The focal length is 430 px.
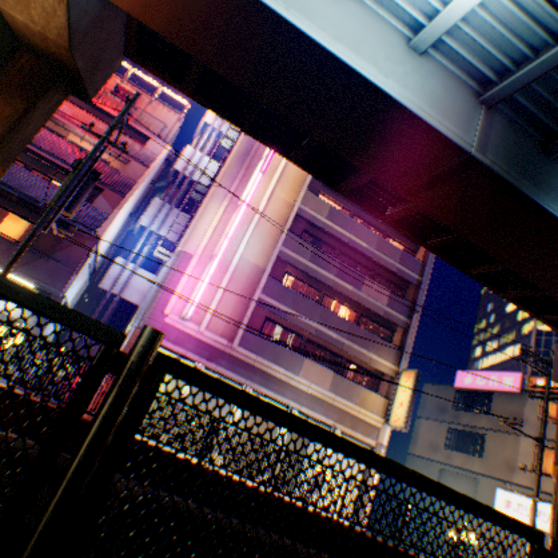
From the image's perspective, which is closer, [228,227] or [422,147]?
[422,147]

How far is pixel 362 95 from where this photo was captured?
7136 mm

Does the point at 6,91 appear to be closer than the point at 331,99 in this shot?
No

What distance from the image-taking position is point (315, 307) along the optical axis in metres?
25.6

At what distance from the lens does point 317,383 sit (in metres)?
24.9

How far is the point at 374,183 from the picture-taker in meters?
12.3

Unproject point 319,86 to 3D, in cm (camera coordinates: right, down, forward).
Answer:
(73, -349, 731)

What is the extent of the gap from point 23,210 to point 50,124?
792 centimetres

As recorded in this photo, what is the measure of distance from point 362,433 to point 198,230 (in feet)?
49.0

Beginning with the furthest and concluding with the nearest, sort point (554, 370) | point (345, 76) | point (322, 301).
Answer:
point (322, 301) → point (554, 370) → point (345, 76)

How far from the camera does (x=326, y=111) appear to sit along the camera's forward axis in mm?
7838

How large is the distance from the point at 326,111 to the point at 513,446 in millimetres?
29900

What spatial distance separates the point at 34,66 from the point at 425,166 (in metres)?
8.83

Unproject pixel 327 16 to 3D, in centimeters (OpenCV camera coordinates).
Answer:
(81, -439, 664)

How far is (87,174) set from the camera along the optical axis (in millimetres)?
12496

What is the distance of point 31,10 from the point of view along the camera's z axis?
23.5ft

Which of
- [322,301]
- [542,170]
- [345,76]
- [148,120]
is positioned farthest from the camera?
[148,120]

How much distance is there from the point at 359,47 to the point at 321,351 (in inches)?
869

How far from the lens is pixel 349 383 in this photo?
25.7m

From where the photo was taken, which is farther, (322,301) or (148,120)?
(148,120)

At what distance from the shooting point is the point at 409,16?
7.11 meters

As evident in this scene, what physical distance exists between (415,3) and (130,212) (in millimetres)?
24567

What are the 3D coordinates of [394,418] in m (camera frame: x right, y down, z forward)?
(6.58, 7.76, 25.37)
